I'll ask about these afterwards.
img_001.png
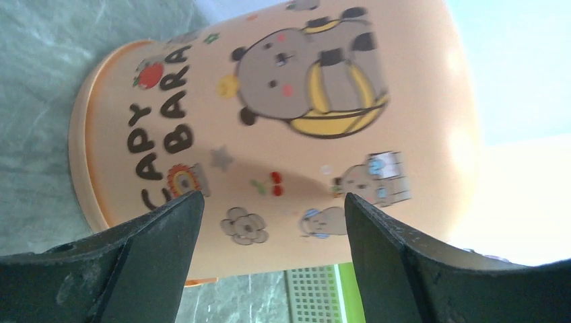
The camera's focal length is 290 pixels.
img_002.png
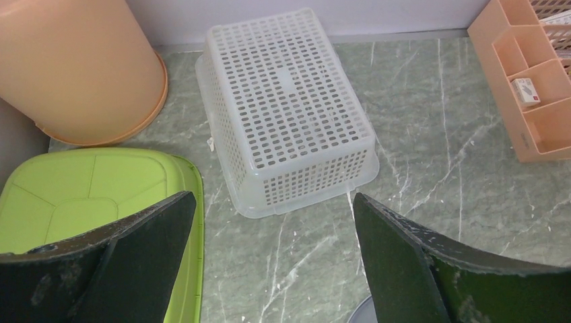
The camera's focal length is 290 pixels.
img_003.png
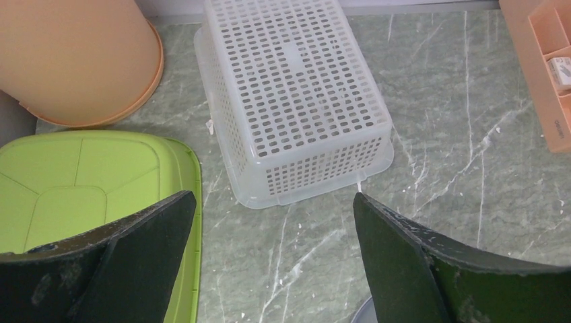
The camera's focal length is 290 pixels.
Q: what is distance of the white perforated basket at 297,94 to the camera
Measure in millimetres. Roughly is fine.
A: 383
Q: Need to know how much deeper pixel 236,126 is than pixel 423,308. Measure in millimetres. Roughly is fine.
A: 311
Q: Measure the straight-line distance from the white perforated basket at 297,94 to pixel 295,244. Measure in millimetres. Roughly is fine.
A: 214
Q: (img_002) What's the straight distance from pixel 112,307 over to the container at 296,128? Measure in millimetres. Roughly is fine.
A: 360
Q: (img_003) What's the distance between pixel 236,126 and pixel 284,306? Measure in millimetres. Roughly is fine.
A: 256
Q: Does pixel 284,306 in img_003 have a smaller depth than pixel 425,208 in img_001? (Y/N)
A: N
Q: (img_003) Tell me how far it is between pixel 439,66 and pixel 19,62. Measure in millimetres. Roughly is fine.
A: 619
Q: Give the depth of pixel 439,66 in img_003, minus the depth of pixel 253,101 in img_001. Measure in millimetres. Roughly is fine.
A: 369
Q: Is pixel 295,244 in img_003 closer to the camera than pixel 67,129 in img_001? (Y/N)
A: N
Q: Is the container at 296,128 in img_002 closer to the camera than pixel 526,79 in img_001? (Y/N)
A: Y
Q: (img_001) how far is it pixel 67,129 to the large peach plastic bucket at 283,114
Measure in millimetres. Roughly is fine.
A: 155
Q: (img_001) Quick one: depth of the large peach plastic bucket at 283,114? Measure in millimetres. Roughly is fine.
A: 152
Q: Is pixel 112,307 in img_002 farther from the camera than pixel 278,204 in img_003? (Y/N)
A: N
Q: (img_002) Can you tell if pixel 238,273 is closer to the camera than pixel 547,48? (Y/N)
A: Y
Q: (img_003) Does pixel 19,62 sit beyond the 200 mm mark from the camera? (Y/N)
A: Y
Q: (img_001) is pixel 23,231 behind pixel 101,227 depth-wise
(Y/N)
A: N
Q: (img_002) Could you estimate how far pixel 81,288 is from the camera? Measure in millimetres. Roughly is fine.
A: 69
